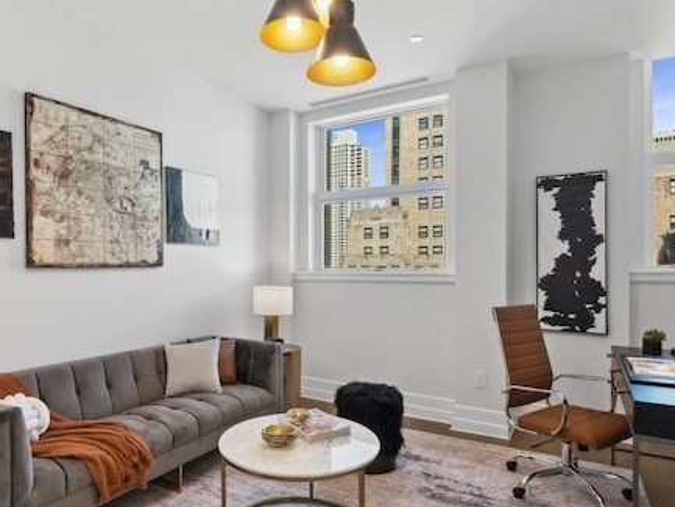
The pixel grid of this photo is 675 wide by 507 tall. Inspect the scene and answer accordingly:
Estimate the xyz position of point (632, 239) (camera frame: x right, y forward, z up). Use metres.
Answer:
(2.22, 3.93, 0.10)

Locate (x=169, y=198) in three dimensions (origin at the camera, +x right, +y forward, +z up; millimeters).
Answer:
(-1311, 3600, 421)

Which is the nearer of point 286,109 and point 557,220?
point 557,220

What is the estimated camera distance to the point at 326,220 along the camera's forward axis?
500cm

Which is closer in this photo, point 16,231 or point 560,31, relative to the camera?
point 16,231

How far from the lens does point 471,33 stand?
135 inches

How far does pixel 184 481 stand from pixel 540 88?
13.0 feet

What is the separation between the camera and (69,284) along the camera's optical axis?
2830 mm

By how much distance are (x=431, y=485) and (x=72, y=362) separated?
7.43 ft

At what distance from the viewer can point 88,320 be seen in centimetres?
294

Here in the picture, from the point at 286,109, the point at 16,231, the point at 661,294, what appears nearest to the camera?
the point at 16,231

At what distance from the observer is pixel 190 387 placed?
319cm

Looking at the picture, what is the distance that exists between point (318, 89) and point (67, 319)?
2.82 meters

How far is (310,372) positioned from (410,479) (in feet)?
6.50

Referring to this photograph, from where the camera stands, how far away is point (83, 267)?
288 centimetres

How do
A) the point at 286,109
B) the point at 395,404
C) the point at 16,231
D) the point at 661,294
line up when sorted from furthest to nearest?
the point at 286,109 > the point at 661,294 > the point at 395,404 > the point at 16,231

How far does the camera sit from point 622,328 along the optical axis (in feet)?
12.4

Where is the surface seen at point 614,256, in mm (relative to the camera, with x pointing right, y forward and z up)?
(2033, 3805, -30)

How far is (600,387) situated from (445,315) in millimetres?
1241

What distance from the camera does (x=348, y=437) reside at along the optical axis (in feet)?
7.65

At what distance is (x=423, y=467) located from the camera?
313 centimetres

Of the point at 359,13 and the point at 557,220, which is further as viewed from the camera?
the point at 557,220

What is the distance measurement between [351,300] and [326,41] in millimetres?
2979
